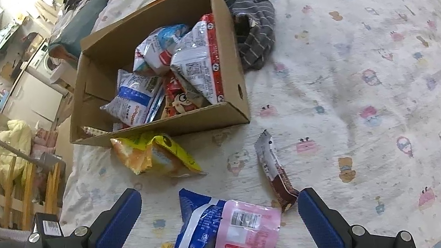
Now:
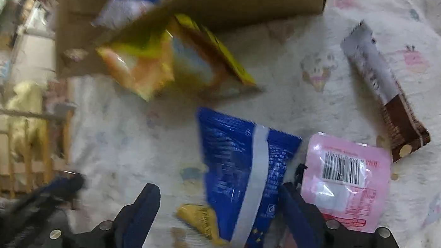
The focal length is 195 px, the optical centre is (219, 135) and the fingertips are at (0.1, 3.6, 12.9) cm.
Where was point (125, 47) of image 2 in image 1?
[126, 141]
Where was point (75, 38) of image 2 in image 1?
[87, 114]
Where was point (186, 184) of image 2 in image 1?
[157, 230]
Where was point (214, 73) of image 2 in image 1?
[174, 165]
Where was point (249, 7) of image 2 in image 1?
[198, 124]
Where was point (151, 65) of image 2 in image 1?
[140, 154]
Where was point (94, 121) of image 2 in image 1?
[91, 179]
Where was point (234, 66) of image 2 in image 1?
[186, 162]
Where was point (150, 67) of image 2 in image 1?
[139, 156]
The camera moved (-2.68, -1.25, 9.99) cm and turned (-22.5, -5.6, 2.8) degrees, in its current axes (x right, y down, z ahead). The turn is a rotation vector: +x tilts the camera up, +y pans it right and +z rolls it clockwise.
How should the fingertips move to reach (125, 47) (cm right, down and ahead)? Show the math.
In image 1: (126, 141)
Lens distortion: too large to triangulate
Estimated depth ≈ 11.7 cm
Right of the camera ≈ -6.7 cm
Down from the camera ≈ -6.2 cm
Offset = (right, down, depth) - fingertips = (-6.7, -6.2, 11.7) - (0.1, 3.6, 12.9) = (-6.8, -9.8, -1.2) cm
Between the fingers? no
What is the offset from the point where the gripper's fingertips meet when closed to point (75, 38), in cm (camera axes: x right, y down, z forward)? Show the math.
In image 1: (87, 114)
Lens distortion: too large to triangulate
Estimated depth ≈ 18.4 cm
Right of the camera ≈ -19.2 cm
Down from the camera ≈ -13.0 cm
Offset = (right, down, depth) - fingertips = (-19.2, -13.0, 18.4) - (0.1, 3.6, 12.9) = (-19.3, -16.6, 5.5) cm
Between the fingers? no
